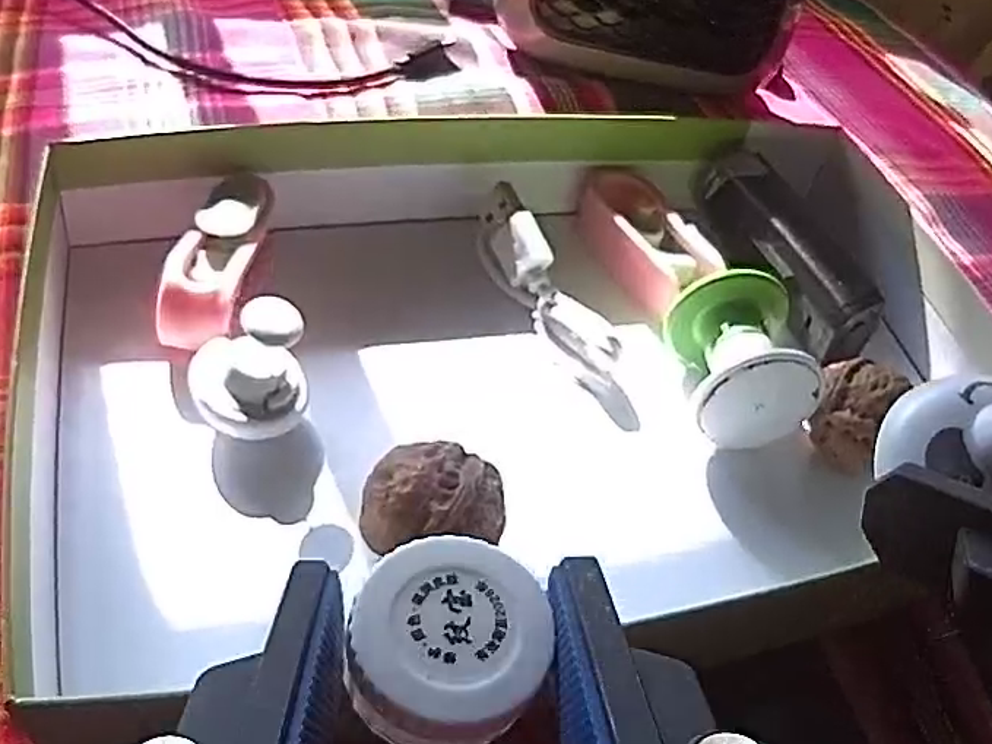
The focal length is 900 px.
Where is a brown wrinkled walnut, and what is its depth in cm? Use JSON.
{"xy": [421, 486], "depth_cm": 16.7}
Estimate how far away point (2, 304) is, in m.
0.218
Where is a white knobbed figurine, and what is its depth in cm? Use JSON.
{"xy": [981, 433], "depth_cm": 13.8}
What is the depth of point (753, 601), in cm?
14.9
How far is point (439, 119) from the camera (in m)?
0.236
